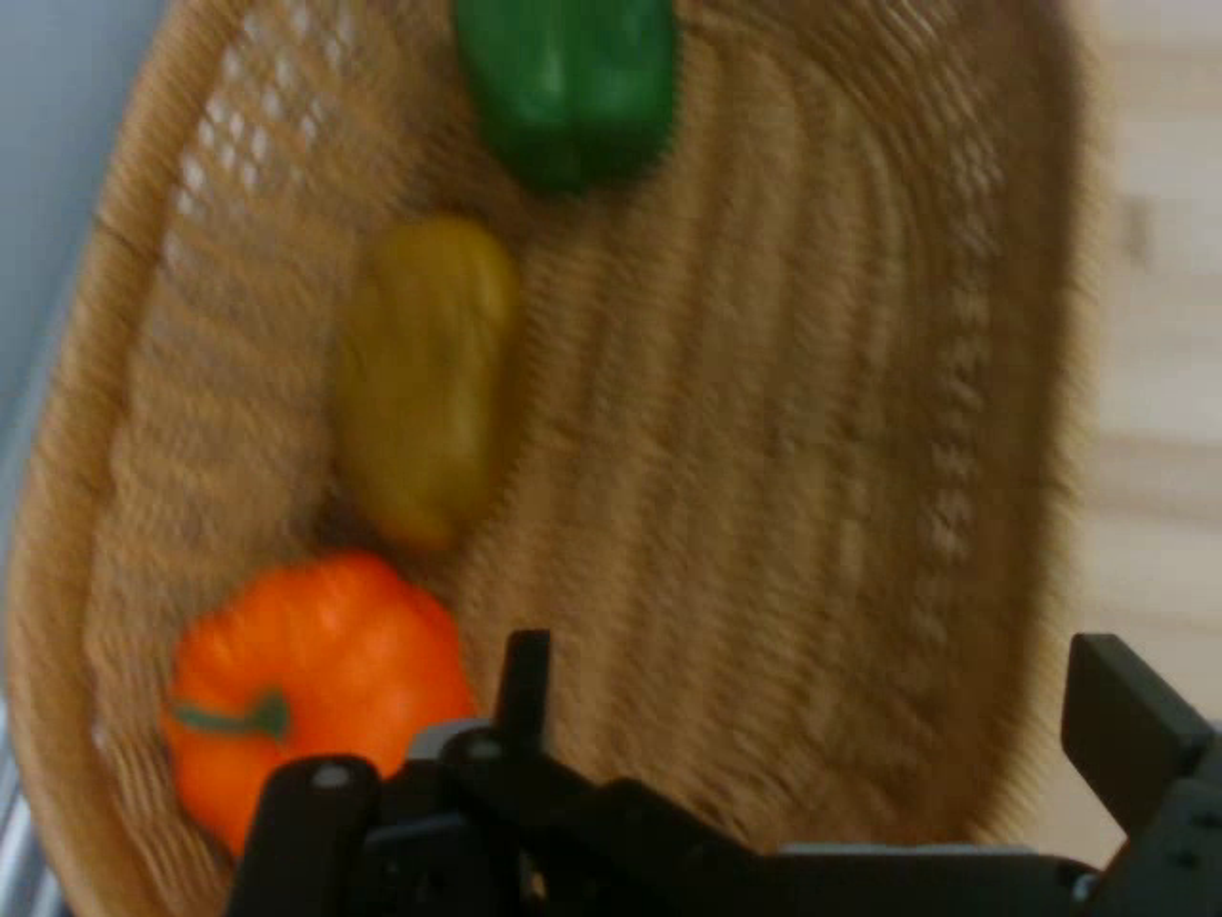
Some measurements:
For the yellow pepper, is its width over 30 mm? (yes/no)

yes

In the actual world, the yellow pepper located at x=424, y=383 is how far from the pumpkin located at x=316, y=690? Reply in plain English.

Just about 84 mm.

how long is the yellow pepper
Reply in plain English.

Looks like 93 mm.

